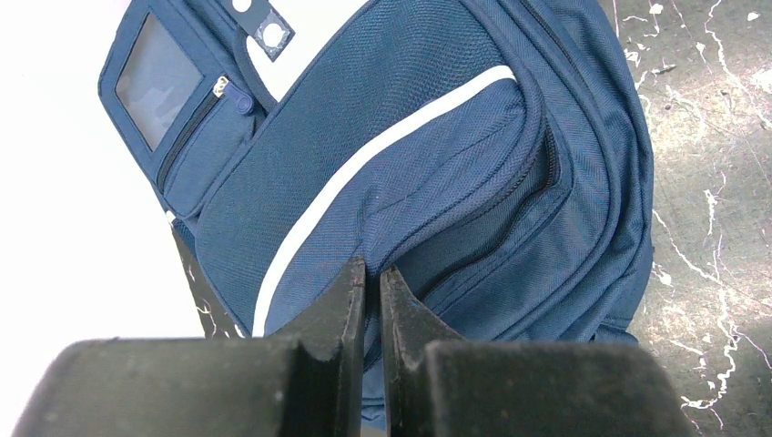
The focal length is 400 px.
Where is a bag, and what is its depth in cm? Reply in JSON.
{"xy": [443, 158], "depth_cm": 14.4}
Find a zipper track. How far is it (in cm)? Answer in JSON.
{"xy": [213, 99], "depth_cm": 27.3}
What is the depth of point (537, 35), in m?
0.19
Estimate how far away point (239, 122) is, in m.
0.27
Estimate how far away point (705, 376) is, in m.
0.25
